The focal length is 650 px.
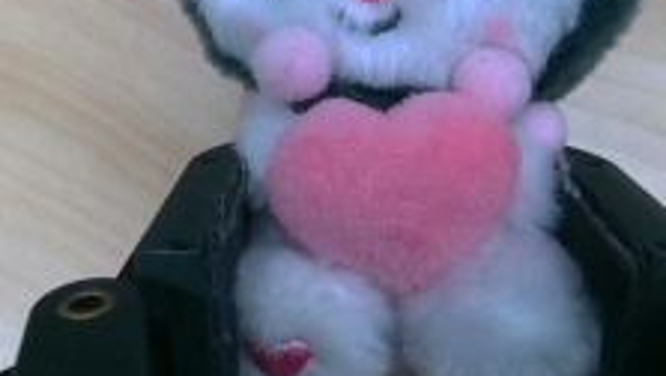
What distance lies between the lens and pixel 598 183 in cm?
9.2

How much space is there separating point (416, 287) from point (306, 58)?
0.106 feet

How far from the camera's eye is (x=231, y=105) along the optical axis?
189 mm

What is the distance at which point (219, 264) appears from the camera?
0.263 ft

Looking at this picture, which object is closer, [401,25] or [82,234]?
[401,25]

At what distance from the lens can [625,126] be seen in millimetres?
188

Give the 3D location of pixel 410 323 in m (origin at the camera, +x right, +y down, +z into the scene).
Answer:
(0.010, 0.017, 0.083)

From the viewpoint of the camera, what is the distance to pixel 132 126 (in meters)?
0.187

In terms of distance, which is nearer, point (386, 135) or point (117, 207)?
point (386, 135)

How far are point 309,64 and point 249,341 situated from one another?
37 millimetres

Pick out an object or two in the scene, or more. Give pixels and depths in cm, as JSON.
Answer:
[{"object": "small plush toy", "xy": [407, 67], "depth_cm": 8.3}]

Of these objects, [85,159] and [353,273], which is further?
[85,159]

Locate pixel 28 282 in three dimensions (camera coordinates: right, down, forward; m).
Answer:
(-0.083, 0.026, 0.178)

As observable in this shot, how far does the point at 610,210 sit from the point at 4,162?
164 mm

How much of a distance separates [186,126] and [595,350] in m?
0.135

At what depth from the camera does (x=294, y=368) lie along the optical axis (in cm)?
8.5

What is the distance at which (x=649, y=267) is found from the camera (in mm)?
74

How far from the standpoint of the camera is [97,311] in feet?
0.234
